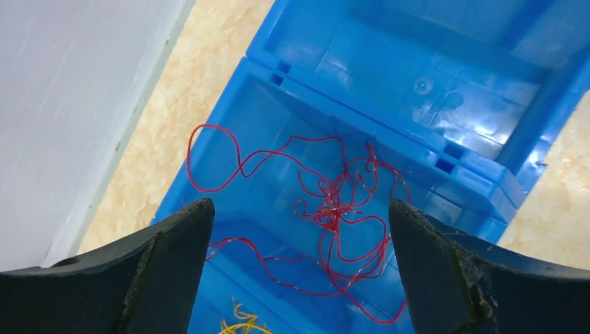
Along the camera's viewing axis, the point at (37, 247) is 0.405 m out.
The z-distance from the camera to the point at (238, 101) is 0.247 m.
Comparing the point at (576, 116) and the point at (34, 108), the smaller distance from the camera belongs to the point at (576, 116).
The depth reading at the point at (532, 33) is 0.247 m.
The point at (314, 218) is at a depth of 0.321 m.
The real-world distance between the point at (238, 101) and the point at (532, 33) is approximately 0.251 m.
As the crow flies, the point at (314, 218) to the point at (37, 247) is 0.386 m.
